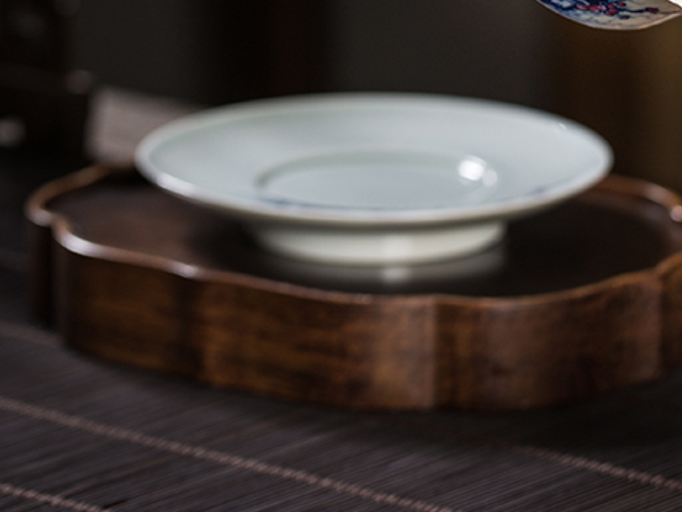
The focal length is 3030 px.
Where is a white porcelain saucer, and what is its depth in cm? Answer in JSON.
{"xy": [374, 171], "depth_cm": 81.9}
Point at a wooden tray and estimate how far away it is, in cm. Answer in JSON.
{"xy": [365, 337], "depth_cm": 72.6}
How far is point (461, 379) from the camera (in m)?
0.730
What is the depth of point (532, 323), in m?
0.729
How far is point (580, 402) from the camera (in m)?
0.736
